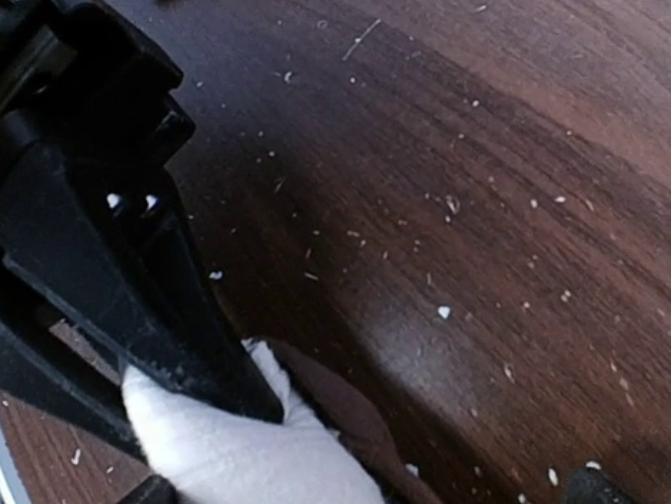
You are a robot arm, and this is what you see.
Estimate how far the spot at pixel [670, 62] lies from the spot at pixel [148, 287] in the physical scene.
Around 14.2 centimetres
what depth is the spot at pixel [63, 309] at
Around 8.6 centimetres
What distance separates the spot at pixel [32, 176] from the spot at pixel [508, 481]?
Around 12.3 centimetres
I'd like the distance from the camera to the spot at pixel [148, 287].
Around 9.2 centimetres
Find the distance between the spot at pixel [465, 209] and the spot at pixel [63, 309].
Around 9.7 centimetres
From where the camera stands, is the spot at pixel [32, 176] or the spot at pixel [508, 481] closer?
The spot at pixel [32, 176]
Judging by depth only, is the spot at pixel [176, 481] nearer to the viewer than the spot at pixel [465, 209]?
Yes
